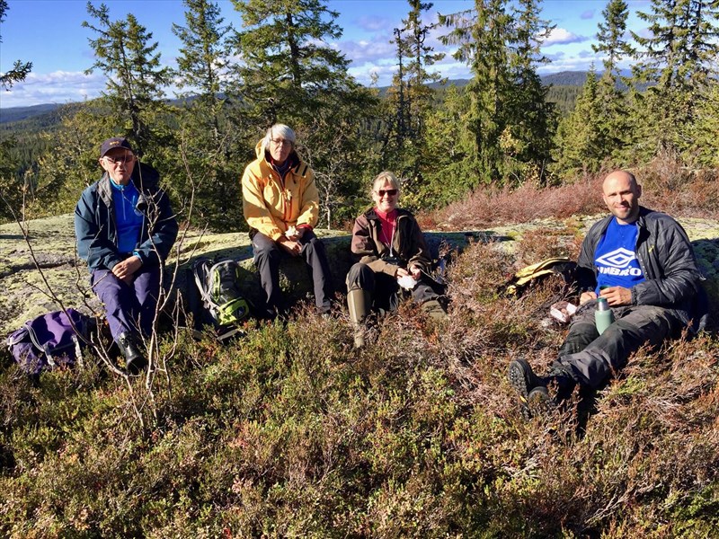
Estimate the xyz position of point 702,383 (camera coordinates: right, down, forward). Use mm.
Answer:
(2698, 894, 3551)

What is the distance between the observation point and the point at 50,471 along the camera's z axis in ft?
9.37

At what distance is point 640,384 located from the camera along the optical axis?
342 centimetres

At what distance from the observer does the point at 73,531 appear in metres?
2.53

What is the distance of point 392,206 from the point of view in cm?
516

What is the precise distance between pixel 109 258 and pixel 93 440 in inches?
78.0

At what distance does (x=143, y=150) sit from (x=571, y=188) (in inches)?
682

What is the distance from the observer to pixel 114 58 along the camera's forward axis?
19.0 metres

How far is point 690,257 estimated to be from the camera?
396cm

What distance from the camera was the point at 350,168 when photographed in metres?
19.1

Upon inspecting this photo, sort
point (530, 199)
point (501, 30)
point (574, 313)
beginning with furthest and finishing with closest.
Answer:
1. point (501, 30)
2. point (530, 199)
3. point (574, 313)

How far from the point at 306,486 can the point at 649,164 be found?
10.3 metres

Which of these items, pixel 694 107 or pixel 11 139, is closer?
pixel 11 139

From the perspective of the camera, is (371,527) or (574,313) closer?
(371,527)

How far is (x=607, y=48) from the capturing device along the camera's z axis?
34.0 metres

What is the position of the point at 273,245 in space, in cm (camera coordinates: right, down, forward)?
(-95, -26, 500)

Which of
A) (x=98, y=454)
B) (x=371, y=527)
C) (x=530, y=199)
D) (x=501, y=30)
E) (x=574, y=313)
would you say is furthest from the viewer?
(x=501, y=30)

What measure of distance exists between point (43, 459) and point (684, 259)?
5.35 metres

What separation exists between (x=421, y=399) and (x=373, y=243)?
211 centimetres

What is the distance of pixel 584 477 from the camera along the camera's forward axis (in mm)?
2850

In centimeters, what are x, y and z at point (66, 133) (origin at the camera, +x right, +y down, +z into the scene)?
(-1658, -772, 2558)

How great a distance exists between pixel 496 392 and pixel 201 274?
336 cm
